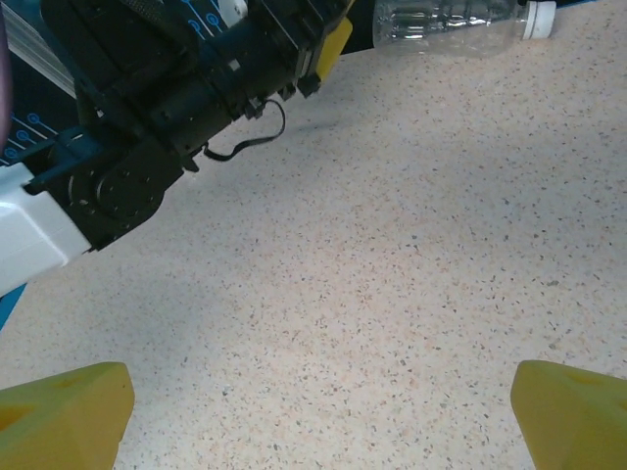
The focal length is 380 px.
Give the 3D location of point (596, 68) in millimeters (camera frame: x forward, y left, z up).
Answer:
(323, -239, 146)

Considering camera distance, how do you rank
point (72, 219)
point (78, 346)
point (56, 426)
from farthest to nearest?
point (78, 346)
point (72, 219)
point (56, 426)

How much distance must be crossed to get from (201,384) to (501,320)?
27.1 centimetres

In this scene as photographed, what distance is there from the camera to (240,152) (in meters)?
0.495

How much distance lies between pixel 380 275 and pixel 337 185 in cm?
11.4

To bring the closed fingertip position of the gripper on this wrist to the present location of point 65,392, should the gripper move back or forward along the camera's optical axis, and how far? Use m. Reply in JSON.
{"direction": "back", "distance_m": 0.019}

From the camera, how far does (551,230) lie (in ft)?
0.928

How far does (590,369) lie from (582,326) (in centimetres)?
2.7

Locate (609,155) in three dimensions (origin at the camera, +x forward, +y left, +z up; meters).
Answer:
(0.287, -0.223, 0.063)

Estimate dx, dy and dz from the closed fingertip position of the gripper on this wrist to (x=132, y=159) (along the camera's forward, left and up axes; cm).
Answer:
(14.4, 11.5, 8.4)

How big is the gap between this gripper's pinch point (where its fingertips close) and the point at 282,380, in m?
0.253

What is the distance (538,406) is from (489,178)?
27.3 cm

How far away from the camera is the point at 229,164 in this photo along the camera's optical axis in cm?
49.6

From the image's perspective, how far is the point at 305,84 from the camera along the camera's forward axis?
1.136 ft

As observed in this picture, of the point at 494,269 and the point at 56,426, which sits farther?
the point at 494,269

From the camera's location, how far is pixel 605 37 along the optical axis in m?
0.331

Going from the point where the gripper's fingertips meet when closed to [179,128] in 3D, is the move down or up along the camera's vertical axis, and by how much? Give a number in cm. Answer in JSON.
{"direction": "up", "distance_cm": 10.8}

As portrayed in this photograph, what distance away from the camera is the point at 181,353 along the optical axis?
0.392 meters

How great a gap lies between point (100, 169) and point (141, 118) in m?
0.042

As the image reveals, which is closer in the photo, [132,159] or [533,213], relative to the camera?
[132,159]

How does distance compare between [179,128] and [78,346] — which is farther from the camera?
[78,346]

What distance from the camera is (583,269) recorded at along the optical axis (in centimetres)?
26.2

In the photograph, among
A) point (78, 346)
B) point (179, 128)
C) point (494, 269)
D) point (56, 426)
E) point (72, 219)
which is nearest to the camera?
point (56, 426)

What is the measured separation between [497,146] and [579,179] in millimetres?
71

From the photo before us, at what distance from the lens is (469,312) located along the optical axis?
0.284 metres

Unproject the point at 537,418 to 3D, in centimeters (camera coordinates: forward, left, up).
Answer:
(8.4, -4.9, -4.0)

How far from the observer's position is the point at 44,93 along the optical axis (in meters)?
0.675
